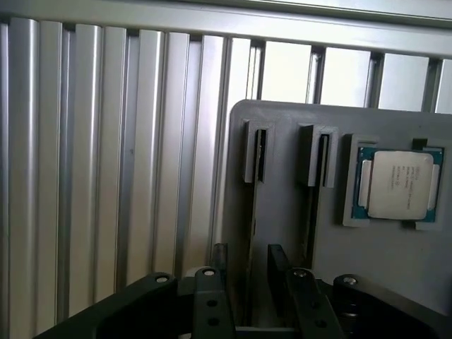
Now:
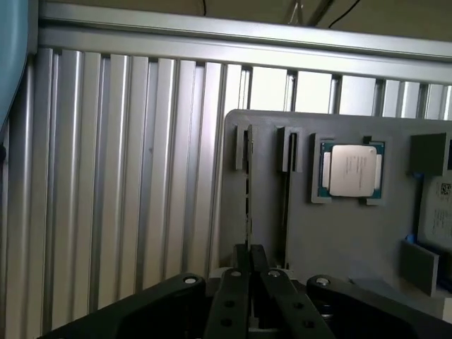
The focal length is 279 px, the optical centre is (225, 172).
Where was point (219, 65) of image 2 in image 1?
[221, 39]
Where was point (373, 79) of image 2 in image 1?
[426, 58]
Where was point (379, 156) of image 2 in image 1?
[436, 167]
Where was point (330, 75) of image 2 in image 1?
[368, 53]
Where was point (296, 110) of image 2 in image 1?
[324, 101]
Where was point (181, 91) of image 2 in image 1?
[171, 74]
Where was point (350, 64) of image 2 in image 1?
[397, 39]
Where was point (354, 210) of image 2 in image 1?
[399, 235]
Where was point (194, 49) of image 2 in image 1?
[188, 18]
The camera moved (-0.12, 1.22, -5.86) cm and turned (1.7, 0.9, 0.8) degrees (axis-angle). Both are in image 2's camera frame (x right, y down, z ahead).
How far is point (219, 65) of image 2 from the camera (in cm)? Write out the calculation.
In image 1: (221, 39)
Lens distortion: small
Without the rotation = (221, 39) rotated by (-1.7, -0.9, -0.8) degrees = (215, 49)
Shift in y = 49 - 65 = -16 px
Pixels from centre = 49 - 172 = -123 px
Depth = (focal length · move down - pixels from centre · move ahead) / shift = (279 · 1.22 - (-123) · (-5.86)) / (-16) = (340.38 - 720.78) / (-16) = -380.4 / (-16) = 23.8 cm
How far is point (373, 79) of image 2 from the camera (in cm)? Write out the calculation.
In image 1: (426, 58)
Lens distortion: small
Without the rotation = (426, 58) rotated by (-1.7, -0.9, -0.8) degrees = (416, 66)
Shift in x = 416 - 373 = 43 px
Pixels from centre = 416 - 225 = 191 px
Depth = (focal length · move right - pixels from centre · move ahead) / shift = (279 · (-0.12) - 191 · (-5.86)) / 43 = (-33.48 - (-1119.26)) / 43 = 1085.78 / 43 = 25.3 cm
